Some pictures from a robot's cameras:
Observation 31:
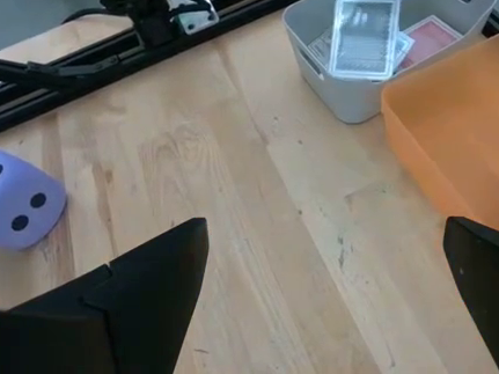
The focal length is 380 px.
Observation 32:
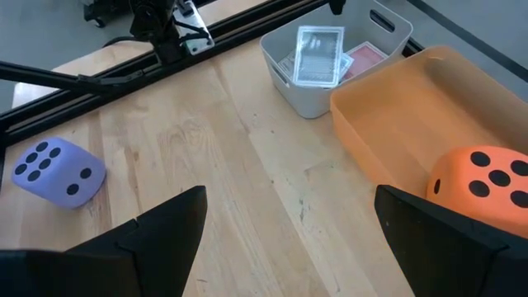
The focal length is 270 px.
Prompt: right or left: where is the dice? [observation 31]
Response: Left.

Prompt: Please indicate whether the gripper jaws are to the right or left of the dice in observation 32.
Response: Right.

